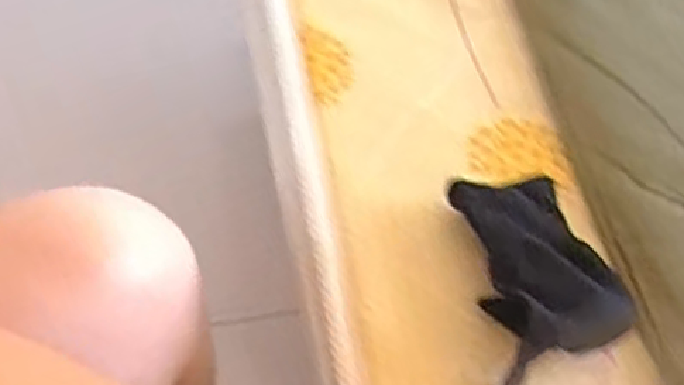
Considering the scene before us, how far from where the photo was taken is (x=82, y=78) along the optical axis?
1.159 m

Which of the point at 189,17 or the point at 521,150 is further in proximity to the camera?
the point at 189,17

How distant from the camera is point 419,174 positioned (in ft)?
1.717

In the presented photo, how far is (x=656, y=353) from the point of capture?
0.471m

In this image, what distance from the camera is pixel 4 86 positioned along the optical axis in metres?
1.142

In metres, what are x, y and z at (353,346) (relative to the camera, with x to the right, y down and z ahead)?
(0.006, 0.085, 0.473)

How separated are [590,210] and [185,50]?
0.761m

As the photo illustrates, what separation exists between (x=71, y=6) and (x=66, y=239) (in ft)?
2.530

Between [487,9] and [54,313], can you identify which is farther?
[487,9]

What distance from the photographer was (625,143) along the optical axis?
0.529 m

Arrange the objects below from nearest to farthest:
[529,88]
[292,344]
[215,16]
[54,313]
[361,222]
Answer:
1. [54,313]
2. [361,222]
3. [529,88]
4. [292,344]
5. [215,16]

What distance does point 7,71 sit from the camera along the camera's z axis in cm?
113.5

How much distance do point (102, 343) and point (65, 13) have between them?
78.7 cm

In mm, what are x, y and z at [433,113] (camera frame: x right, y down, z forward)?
(60, -51, 548)

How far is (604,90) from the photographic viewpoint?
0.548m

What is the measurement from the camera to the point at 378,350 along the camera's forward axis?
1.537 ft

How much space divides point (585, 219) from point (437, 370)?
0.135 metres

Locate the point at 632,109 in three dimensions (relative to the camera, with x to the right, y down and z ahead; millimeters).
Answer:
(188, -54, 540)

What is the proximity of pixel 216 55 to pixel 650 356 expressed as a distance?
2.652ft

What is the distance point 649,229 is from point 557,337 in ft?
0.367

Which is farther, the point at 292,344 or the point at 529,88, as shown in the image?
the point at 292,344

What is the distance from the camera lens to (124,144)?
1169 millimetres

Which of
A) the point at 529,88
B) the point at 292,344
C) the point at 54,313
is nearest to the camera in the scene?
the point at 54,313
